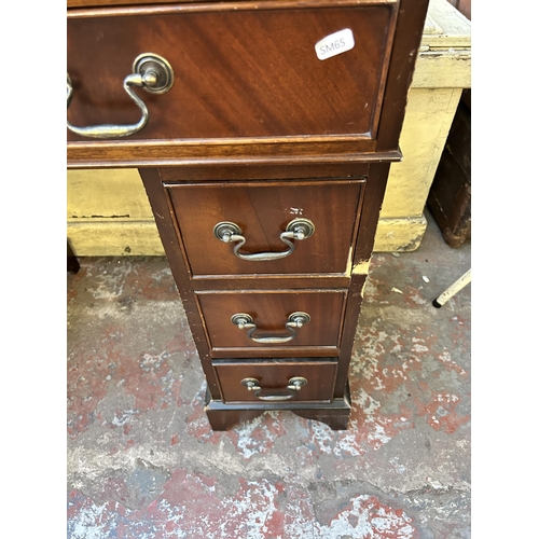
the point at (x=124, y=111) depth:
21.0 in
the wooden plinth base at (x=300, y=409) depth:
39.1 in
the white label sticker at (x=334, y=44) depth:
19.3 in
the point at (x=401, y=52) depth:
19.5 in
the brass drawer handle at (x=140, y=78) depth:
19.5 in
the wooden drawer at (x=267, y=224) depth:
25.4 in
